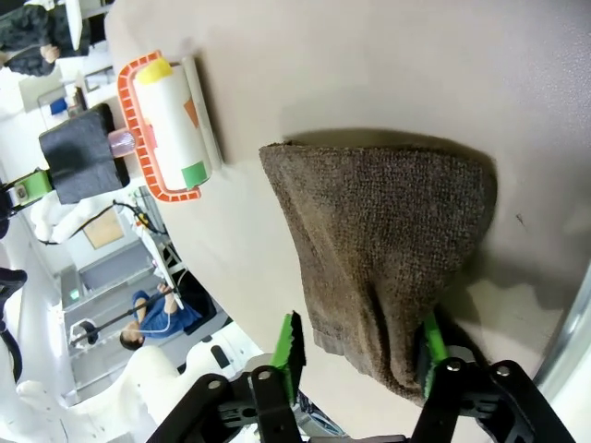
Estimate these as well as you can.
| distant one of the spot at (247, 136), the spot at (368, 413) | The spot at (368, 413). |
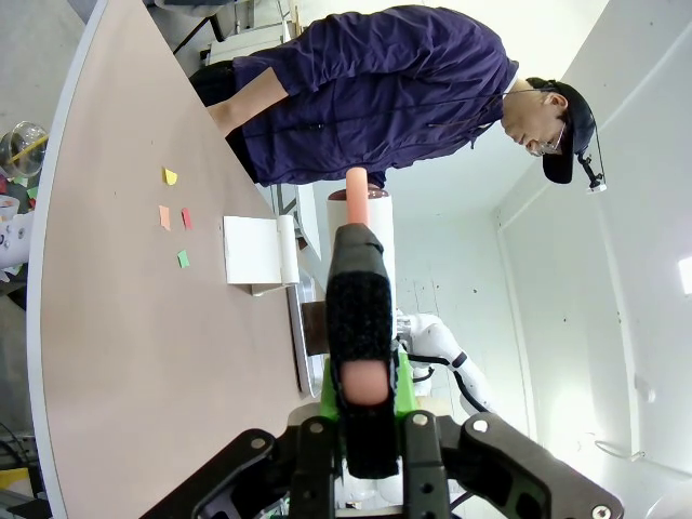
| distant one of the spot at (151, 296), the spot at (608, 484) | The spot at (608, 484). |
